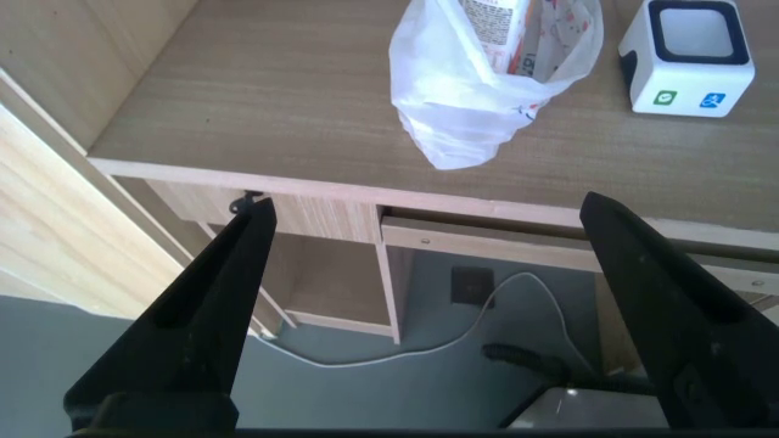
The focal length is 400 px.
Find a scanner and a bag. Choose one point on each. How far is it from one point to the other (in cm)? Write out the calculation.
Scanner: at (682, 55), depth: about 39.4 cm
Bag: at (488, 73), depth: about 30.1 cm
Difference across the image: about 22.5 cm
Depth difference = 39.4 - 30.1 = 9.3 cm
Distance = sqrt(difference across the image^2 + depth difference^2) = sqrt(22.5^2 + 9.3^2) = 24.3 cm
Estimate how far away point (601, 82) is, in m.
0.465
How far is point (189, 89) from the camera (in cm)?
49.3
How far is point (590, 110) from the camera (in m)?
0.443
